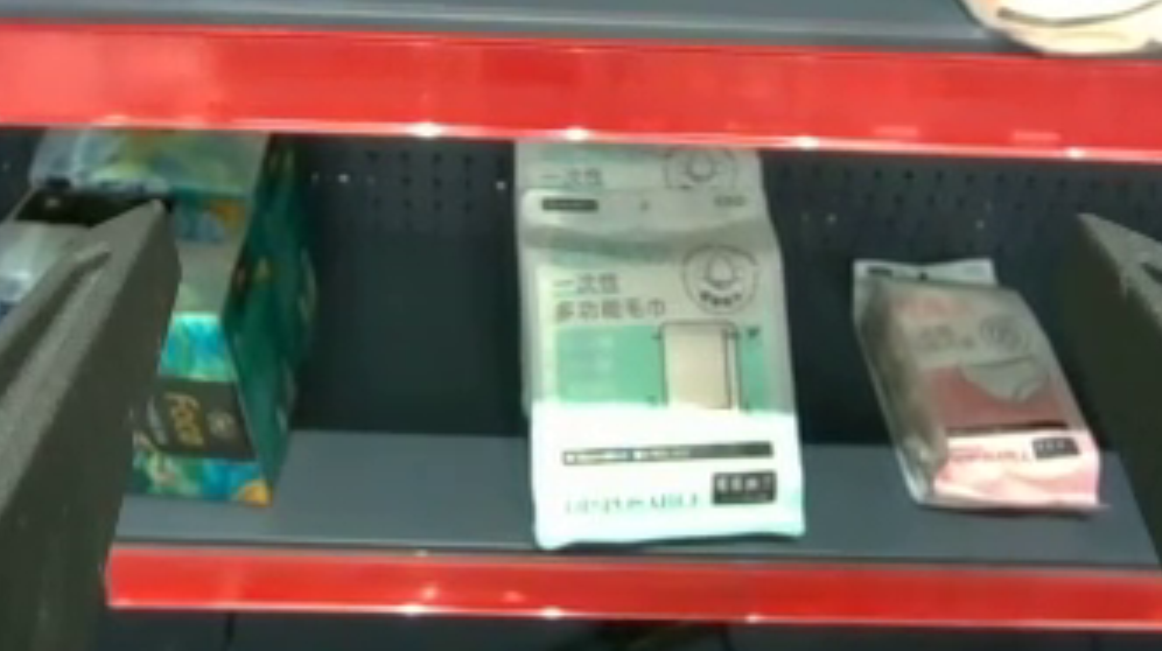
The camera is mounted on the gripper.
Q1. Could you tell me the width of the small pink packet seen at (x=978, y=404)?
A1. 122 mm.

Q2. Depth of the small pink packet seen at (x=978, y=404) from the viewer?
A2. 762 mm.

